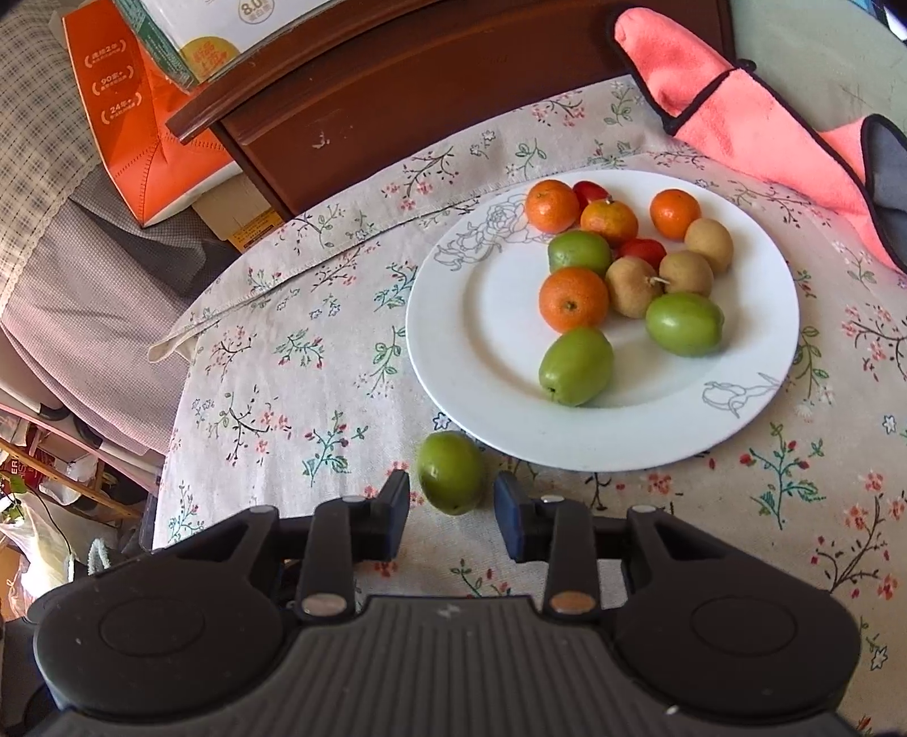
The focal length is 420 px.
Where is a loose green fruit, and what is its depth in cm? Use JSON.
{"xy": [450, 472], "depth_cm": 14.9}
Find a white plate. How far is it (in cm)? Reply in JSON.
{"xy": [476, 341], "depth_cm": 20.8}
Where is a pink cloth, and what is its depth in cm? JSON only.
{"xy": [737, 108], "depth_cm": 20.3}
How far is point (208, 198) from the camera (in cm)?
41.2
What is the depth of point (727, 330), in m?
0.160
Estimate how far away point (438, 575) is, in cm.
16.1
